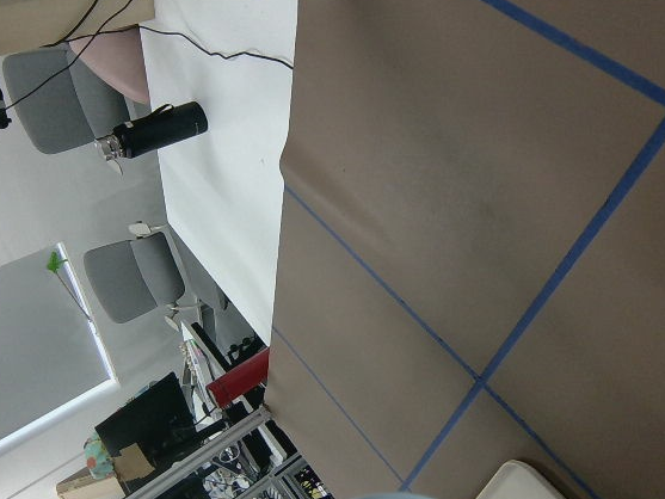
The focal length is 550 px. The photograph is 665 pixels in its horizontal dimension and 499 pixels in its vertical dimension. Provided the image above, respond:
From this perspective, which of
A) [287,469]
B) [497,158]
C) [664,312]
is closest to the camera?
[664,312]

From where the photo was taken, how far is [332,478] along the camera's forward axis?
1.277 metres

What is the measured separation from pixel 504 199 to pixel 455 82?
0.116 m

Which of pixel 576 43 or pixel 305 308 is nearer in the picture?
pixel 576 43

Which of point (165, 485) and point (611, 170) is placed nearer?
point (611, 170)

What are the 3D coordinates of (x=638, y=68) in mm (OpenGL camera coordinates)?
(207, 123, -368)

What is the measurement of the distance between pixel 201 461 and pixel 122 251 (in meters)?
1.875

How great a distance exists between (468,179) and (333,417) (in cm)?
70.4

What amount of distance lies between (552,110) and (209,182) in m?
1.042

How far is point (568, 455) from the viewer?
59.4 centimetres

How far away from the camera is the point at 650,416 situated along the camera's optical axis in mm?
486

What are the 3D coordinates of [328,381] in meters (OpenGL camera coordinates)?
(-0.007, -0.247, -1.036)

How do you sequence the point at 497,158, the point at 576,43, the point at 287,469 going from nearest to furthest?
the point at 576,43
the point at 497,158
the point at 287,469

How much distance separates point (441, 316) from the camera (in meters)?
0.670

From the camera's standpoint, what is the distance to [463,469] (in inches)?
30.92

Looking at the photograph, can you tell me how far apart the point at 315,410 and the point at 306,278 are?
37.7cm

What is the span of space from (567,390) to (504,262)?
0.483ft

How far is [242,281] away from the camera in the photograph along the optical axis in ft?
4.843

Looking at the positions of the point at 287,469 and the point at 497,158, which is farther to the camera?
the point at 287,469

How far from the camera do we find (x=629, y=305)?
45.3 cm

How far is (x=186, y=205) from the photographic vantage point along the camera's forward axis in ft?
5.160

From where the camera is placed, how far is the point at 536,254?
50.9 cm

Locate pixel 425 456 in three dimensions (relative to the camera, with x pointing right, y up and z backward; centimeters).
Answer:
(14.6, -32.5, -86.2)
